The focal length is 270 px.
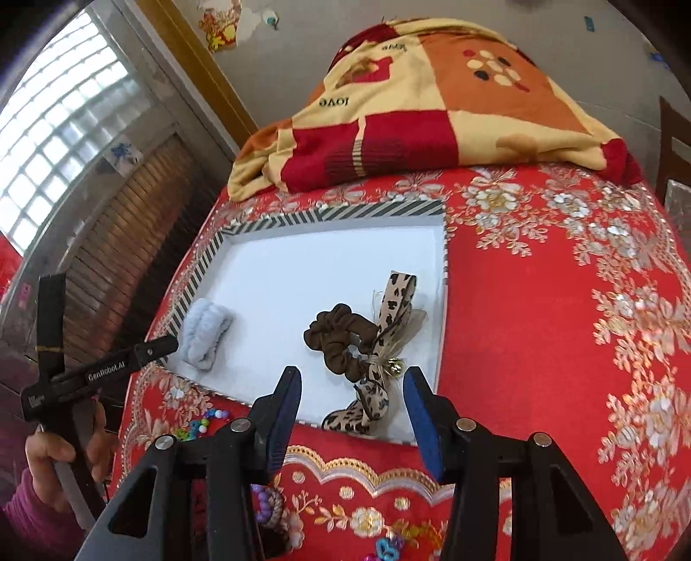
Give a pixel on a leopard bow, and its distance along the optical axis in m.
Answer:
[372, 398], 0.176 m

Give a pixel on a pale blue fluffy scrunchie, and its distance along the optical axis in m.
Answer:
(202, 330), 0.272 m

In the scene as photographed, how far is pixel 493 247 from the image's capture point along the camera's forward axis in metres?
0.24

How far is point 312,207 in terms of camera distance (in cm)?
37.0

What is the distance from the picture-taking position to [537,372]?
17.0cm

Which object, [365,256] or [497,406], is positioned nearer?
[497,406]

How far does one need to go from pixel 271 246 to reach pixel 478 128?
1.095 feet

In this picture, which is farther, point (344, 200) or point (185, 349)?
point (344, 200)

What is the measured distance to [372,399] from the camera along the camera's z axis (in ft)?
0.57

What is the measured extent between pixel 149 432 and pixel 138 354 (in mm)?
212

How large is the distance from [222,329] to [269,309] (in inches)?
2.60

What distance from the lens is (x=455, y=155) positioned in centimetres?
29.2

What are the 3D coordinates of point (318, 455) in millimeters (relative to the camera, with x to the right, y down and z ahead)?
(-24, 125, 199)

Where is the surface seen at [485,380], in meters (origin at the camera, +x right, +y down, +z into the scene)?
(0.109, 0.059, 0.184)

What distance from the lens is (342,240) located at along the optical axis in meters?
0.31

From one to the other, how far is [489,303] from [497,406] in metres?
0.09

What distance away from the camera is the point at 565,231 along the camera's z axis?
0.21 m

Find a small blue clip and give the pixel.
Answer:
[386,548]

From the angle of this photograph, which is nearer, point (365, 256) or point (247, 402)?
point (247, 402)

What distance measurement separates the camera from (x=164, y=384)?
0.31 metres
